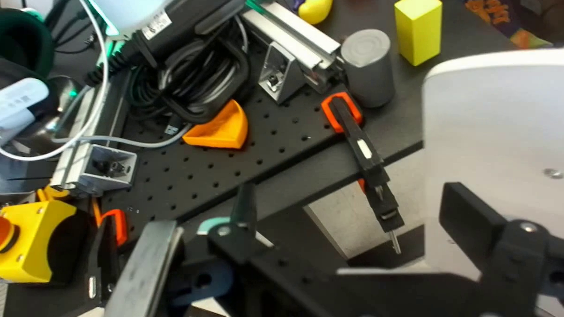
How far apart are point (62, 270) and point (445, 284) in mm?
389

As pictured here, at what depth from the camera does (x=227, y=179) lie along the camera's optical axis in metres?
0.346

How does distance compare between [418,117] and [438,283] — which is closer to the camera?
[438,283]

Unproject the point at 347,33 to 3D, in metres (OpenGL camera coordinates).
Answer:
(0.076, 0.145, -0.397)

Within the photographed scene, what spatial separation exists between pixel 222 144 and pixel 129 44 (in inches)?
6.96

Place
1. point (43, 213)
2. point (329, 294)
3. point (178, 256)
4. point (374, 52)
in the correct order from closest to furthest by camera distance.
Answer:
point (329, 294) → point (178, 256) → point (374, 52) → point (43, 213)

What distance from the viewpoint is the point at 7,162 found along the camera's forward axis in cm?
48.0

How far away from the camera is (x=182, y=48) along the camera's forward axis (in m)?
0.419

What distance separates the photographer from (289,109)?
36.0cm

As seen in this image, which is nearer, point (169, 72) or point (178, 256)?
point (178, 256)

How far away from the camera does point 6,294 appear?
1.274 ft

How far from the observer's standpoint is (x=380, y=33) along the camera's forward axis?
30.0 cm

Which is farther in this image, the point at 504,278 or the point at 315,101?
the point at 315,101

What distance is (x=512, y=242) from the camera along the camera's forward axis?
10.1 centimetres

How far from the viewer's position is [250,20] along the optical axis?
0.395 metres

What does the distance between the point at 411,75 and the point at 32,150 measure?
46.1 centimetres

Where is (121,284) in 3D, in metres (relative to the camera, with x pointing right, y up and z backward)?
(-0.042, -0.033, -0.091)

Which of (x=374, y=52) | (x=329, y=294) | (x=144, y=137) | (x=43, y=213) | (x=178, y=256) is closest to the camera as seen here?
(x=329, y=294)

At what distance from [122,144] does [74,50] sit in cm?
28.8

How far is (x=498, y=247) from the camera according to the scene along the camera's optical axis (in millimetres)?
97

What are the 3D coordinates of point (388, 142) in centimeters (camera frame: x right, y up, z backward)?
(9.8, 1.5, -31.5)

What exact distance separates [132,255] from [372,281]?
0.070 m

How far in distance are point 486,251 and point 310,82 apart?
0.851 ft
